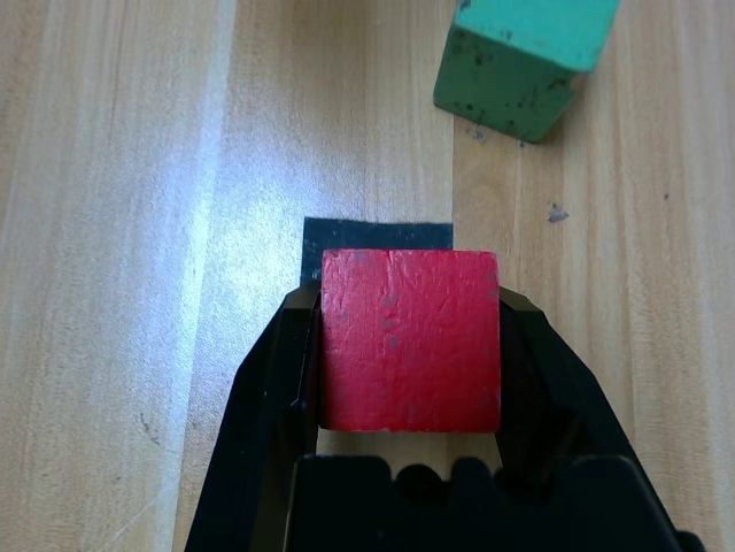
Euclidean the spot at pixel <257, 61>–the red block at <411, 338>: 12 centimetres
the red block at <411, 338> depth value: 10 centimetres
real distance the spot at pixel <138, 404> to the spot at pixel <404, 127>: 12 centimetres
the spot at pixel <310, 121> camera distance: 16 centimetres
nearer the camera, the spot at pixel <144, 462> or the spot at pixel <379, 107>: The spot at pixel <144, 462>
